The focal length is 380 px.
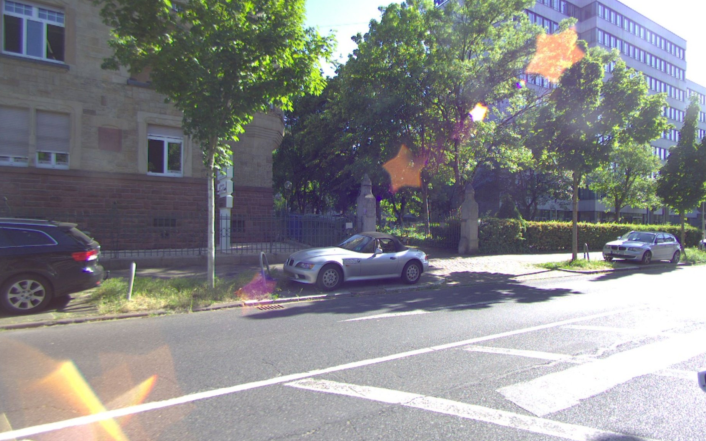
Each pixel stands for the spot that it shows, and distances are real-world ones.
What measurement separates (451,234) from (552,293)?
10667 mm

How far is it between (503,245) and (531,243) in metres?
2.53

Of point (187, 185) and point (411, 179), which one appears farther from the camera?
point (411, 179)

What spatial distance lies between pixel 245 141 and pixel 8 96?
8.60 m

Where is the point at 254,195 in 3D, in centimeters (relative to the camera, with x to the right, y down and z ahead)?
(-487, -116, 1862)

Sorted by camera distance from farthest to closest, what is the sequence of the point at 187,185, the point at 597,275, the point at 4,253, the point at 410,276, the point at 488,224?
the point at 488,224 > the point at 187,185 > the point at 597,275 > the point at 410,276 > the point at 4,253

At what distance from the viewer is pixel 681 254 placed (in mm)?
19567

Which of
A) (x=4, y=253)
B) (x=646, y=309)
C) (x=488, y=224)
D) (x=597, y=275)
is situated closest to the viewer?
(x=4, y=253)

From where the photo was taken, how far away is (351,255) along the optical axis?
29.8 feet

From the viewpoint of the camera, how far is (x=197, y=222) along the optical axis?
15.4m

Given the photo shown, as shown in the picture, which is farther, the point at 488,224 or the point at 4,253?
the point at 488,224

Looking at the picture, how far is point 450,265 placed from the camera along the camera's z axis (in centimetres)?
1332

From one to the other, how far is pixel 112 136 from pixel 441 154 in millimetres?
21183

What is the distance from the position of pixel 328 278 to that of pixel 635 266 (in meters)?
13.5

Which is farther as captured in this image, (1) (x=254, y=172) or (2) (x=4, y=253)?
(1) (x=254, y=172)

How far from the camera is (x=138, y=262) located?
1088 cm

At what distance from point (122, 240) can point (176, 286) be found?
7.90 m

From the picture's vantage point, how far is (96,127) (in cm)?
1368

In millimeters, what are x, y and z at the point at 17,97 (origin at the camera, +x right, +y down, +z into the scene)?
(-11250, -3953, 12575)

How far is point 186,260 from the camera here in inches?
455

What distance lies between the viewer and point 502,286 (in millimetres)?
9873

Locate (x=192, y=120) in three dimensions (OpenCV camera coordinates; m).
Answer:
(-3.50, -2.10, 8.23)

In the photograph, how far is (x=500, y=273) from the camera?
39.5ft
